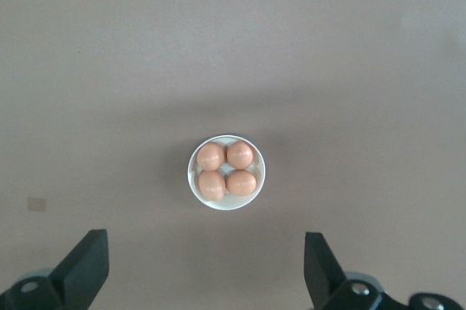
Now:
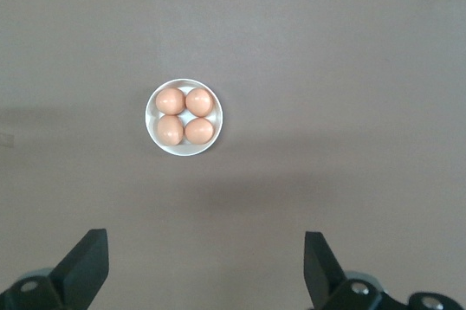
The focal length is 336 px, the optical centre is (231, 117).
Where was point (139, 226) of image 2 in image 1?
[182, 278]
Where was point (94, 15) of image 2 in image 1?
[124, 72]
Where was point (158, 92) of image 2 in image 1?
[199, 149]
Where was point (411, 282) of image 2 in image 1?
hidden
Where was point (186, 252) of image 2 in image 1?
[230, 298]
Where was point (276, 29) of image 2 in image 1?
[310, 77]
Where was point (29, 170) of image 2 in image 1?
[64, 232]
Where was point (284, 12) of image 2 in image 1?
[317, 59]
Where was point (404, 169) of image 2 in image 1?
[435, 201]
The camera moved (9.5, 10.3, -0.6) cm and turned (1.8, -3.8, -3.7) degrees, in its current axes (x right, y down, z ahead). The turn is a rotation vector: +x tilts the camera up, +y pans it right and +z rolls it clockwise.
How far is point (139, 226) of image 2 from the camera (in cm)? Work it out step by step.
In image 1: (182, 278)
Lens distortion: small
Without the rotation = (182, 278) rotated by (-1.8, 3.8, 3.7) degrees = (193, 287)
Disparity in y = 287 - 226 = 61 px
Pixels from centre = 287 - 117 = 170 px
Depth = (focal length * move down - pixels from centre * move ahead) / disparity = (336 * 10.3 - 170 * (-0.6)) / 61 = (3460.8 - (-102)) / 61 = 3562.8 / 61 = 58.4 cm
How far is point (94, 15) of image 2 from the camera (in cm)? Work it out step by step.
In image 1: (124, 72)
Lens distortion: small
Without the rotation = (124, 72) rotated by (-1.8, 3.8, 3.7) degrees = (151, 77)
Disparity in y = 77 - 15 = 62 px
Pixels from centre = 77 - 117 = -40 px
Depth = (focal length * move down - pixels from centre * move ahead) / disparity = (336 * 10.3 - (-40) * (-0.6)) / 62 = (3460.8 - 24) / 62 = 3436.8 / 62 = 55.4 cm
